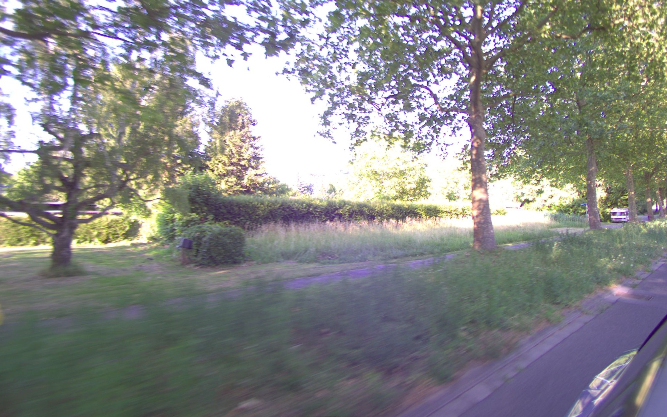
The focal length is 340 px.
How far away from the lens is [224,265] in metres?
14.1

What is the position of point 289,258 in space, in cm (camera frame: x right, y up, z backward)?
(-184, -238, -1595)

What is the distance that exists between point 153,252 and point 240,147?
75.7 ft

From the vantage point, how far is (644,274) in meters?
7.68

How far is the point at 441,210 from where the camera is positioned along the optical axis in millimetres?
33578

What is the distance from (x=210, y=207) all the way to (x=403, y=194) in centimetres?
2082

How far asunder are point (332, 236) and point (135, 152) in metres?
10.3

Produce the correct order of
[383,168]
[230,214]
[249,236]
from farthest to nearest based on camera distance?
[383,168] > [230,214] > [249,236]

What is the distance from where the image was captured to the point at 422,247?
19.0 m

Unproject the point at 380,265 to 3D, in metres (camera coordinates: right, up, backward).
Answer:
(2.18, -2.48, -14.66)

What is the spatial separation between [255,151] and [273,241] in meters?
24.8

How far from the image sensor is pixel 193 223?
1952 centimetres

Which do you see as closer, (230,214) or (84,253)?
(84,253)

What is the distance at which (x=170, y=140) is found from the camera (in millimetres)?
12988

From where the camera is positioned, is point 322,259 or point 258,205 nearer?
point 322,259

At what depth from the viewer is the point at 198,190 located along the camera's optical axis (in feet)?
64.8

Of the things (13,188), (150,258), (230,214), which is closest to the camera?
(13,188)

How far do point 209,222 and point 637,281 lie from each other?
1866 centimetres

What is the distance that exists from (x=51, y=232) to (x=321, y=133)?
11.1 meters

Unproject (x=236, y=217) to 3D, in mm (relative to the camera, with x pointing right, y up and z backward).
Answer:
(-5546, -757, -20749)

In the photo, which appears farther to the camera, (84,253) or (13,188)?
(84,253)

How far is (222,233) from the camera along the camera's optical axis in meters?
14.5

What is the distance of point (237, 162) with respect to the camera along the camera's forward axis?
40897 mm
